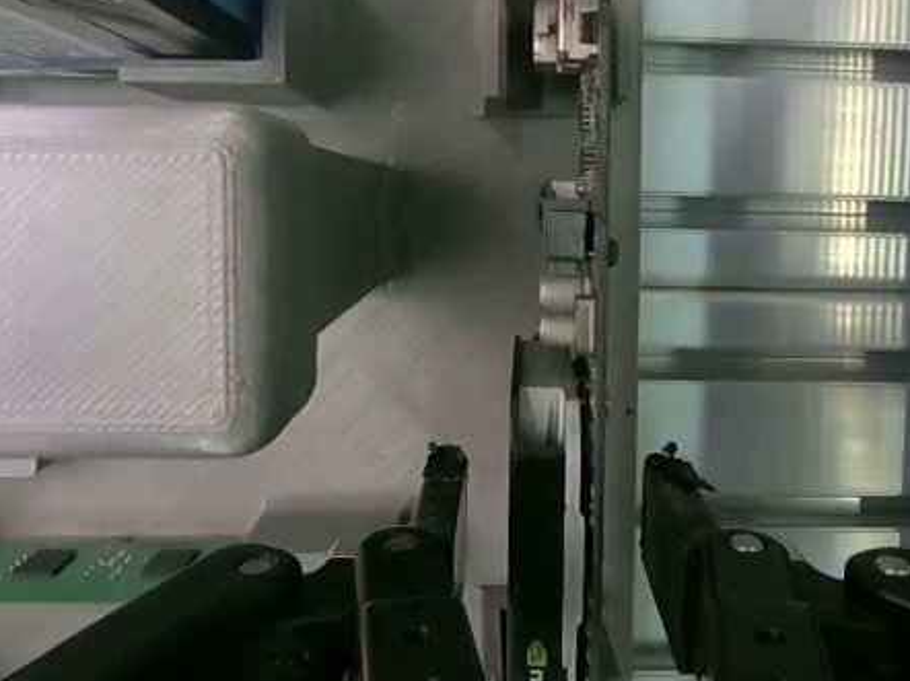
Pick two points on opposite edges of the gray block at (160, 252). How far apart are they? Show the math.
Actual span ≈ 2.7 cm
Edge pixels: (160, 103), (160, 455)
Span in pixels = 455 - 103 = 352 px
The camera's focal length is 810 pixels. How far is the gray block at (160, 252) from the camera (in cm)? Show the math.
Distance from the camera = focal length * actual span / span in pixels = 810 * 2.7 / 352 = 6.2 cm
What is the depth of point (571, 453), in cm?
12.9
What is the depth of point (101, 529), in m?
0.202
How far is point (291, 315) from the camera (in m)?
0.068
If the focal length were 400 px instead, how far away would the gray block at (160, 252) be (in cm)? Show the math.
Distance from the camera = focal length * actual span / span in pixels = 400 * 2.7 / 352 = 3.1 cm
